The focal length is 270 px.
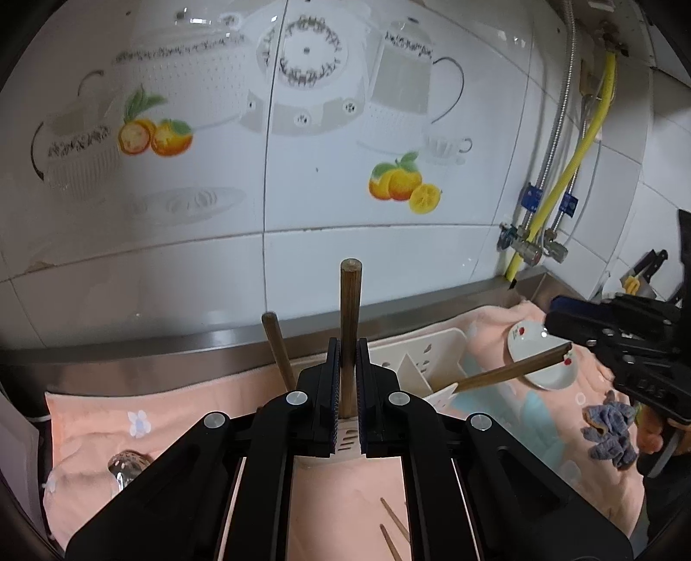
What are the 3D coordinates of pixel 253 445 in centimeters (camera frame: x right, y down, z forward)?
(-2.5, 4.4, 5.7)

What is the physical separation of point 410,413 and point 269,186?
0.20 metres

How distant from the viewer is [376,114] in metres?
0.20

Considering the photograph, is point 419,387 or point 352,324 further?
point 419,387

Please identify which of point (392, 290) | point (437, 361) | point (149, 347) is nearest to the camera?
point (149, 347)

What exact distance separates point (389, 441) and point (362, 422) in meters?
0.01

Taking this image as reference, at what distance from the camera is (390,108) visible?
0.676 ft

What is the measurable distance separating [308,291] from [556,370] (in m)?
0.51

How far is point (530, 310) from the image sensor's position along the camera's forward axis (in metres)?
0.49

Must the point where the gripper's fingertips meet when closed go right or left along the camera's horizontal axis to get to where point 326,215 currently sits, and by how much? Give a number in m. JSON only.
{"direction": "left", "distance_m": 0.020}

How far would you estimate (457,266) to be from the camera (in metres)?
0.38

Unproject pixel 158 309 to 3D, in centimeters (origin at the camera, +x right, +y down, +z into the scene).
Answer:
(-19.3, 3.1, 22.0)

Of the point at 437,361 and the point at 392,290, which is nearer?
the point at 437,361

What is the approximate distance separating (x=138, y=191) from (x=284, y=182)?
12.7 centimetres

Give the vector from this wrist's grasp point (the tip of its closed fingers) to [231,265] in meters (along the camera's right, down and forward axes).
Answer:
(-0.109, -0.048, 0.103)

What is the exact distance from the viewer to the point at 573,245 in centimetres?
46.5

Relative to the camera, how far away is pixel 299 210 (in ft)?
0.76

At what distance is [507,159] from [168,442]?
57.5 centimetres

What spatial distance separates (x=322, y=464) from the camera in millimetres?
254

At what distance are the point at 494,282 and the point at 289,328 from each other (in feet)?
1.23

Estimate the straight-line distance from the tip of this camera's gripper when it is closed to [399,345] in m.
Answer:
0.14

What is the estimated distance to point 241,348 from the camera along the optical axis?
258 millimetres

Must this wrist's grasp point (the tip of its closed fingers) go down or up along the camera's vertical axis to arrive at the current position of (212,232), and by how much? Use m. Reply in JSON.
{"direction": "up", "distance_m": 0.075}

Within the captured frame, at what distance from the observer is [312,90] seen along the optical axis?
0.17 metres

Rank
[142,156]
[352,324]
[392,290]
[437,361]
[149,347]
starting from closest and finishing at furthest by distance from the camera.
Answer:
[352,324], [142,156], [149,347], [437,361], [392,290]

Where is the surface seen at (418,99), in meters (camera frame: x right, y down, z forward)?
(0.068, -0.174, 0.208)

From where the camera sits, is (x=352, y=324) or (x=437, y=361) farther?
(x=437, y=361)
